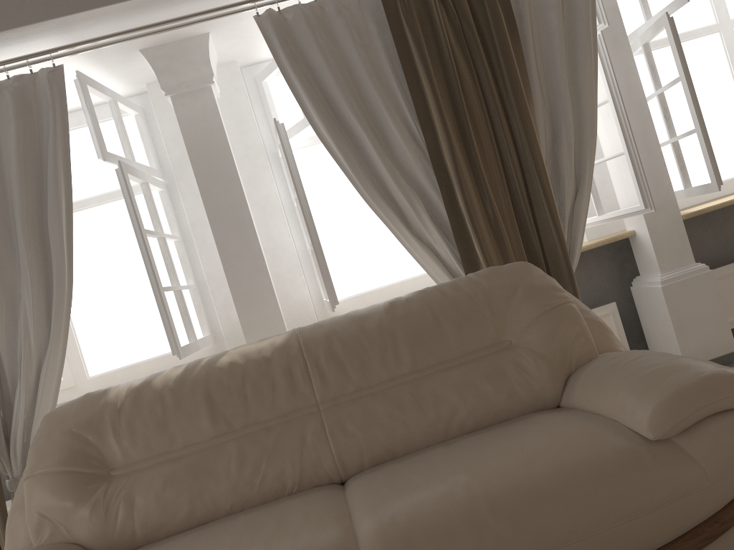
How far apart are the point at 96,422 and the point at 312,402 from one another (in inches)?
25.9

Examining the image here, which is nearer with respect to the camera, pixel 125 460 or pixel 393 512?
pixel 393 512

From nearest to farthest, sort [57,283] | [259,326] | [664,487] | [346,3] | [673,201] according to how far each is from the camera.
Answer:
[664,487] → [57,283] → [346,3] → [259,326] → [673,201]

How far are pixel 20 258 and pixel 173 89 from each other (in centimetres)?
104

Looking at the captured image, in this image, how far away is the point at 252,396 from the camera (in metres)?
1.94

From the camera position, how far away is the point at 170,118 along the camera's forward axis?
11.1ft

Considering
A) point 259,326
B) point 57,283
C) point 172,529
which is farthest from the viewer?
point 259,326

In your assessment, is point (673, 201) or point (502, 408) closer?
point (502, 408)

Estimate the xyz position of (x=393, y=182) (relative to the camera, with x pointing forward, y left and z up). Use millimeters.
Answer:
(2748, -113, 401)

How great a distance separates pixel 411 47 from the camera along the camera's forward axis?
2722 millimetres

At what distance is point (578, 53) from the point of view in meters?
2.89

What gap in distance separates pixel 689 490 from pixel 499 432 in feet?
1.69

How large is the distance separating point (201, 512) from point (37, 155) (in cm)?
170

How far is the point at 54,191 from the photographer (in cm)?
260

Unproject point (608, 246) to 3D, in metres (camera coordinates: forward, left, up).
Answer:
(3.64, -1.38, 0.16)

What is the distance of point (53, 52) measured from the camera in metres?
2.56

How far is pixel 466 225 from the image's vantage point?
274 centimetres

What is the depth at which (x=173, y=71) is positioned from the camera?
300cm

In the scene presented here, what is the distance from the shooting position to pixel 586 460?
4.79ft

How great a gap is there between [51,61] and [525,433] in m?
2.52

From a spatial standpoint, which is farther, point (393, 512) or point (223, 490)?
point (223, 490)

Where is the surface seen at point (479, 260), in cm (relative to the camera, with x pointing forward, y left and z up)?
(274, -48, 6)

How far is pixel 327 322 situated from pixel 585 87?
1.68 m
